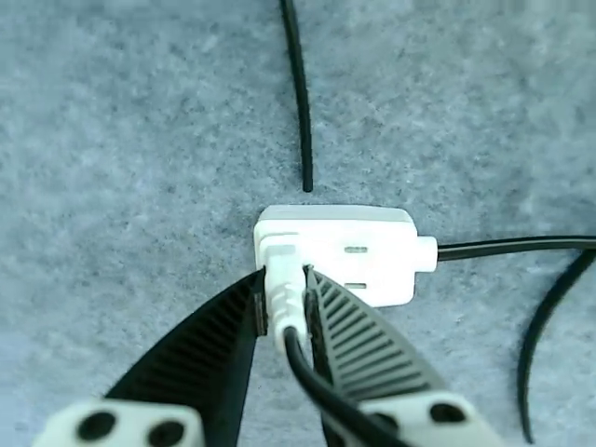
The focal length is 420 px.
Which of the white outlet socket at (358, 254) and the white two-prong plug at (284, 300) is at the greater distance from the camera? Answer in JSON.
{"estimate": "white outlet socket"}
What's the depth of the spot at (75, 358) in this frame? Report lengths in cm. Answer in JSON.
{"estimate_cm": 20.5}
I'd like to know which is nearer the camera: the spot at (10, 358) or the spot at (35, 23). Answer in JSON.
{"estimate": "spot at (35, 23)"}
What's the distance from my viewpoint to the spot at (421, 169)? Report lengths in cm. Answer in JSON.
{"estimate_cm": 16.6}
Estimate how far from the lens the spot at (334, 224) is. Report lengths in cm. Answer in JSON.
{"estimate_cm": 15.1}
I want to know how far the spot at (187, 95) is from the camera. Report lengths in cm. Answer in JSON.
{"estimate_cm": 14.6}
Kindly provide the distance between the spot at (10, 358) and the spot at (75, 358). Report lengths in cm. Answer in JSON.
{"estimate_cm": 3.1}
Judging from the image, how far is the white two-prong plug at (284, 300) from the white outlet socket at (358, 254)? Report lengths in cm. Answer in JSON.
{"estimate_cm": 4.8}
